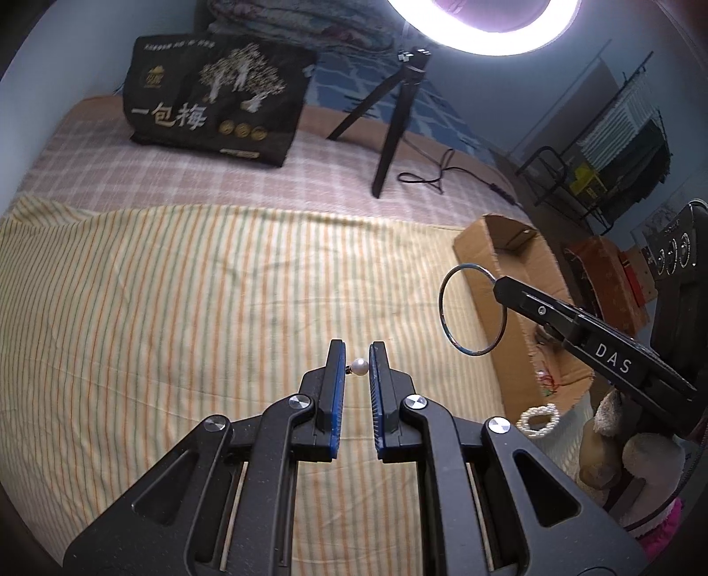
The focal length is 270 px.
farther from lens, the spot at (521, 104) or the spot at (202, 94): the spot at (521, 104)
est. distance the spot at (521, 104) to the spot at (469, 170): 1626 millimeters
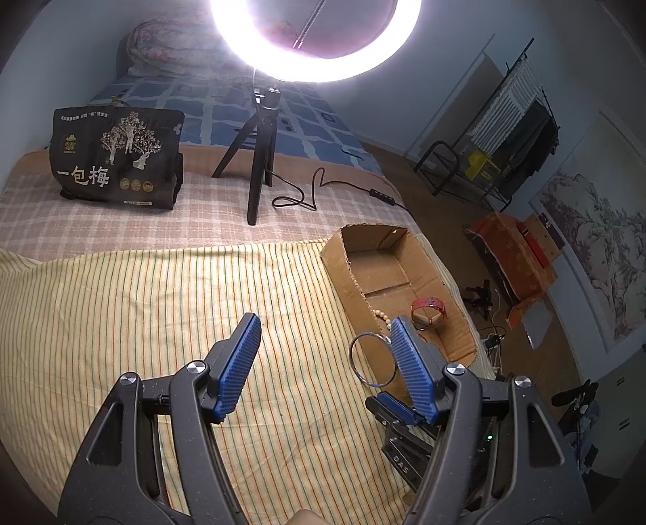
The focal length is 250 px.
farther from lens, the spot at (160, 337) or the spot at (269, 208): the spot at (269, 208)
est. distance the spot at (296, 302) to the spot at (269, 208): 175 millimeters
